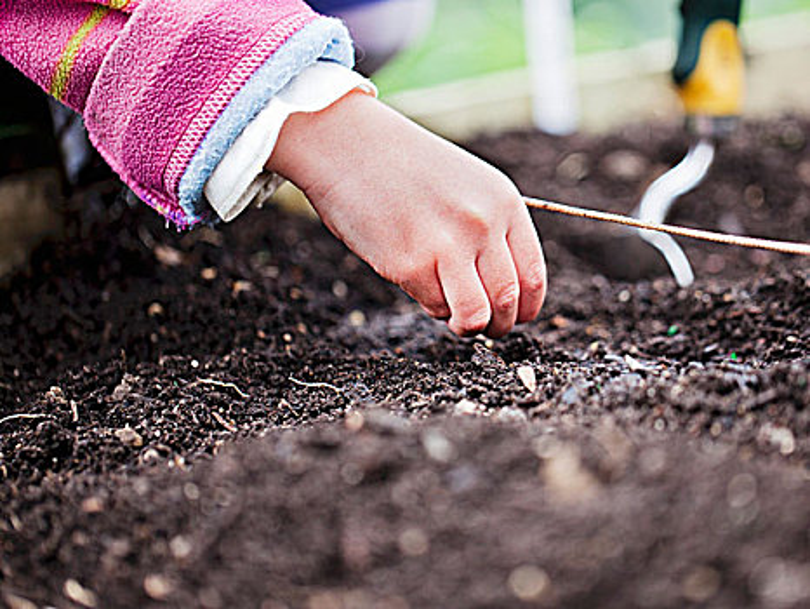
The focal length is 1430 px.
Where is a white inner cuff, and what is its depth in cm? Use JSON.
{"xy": [265, 136], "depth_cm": 47.2}
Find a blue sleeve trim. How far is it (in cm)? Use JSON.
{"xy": [258, 98], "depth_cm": 46.9}
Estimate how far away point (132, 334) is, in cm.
57.9
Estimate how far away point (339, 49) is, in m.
0.490
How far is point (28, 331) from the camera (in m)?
0.589
